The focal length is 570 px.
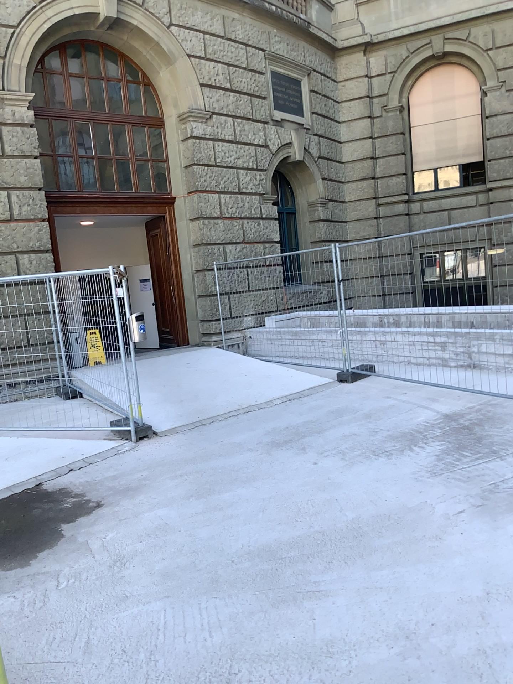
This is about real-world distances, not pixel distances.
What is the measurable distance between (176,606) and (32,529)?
1.80 meters

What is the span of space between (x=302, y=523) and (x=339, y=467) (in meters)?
1.06

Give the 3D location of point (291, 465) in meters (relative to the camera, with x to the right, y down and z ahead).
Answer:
(0.32, 1.14, 4.98)

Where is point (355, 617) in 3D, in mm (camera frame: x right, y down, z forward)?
(472, 1333, 2678)

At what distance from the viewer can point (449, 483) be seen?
162 inches

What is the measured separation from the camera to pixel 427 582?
2.90 meters

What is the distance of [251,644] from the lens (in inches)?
101

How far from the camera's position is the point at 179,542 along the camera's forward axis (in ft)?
12.2

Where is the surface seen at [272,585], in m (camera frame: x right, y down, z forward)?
(0.09, 1.35, 3.05)

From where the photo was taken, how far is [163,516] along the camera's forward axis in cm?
419

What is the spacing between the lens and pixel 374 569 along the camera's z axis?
3086 millimetres

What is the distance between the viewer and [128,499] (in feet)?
15.1

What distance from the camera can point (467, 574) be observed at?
2.93m

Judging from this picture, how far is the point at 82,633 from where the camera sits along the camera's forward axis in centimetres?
284
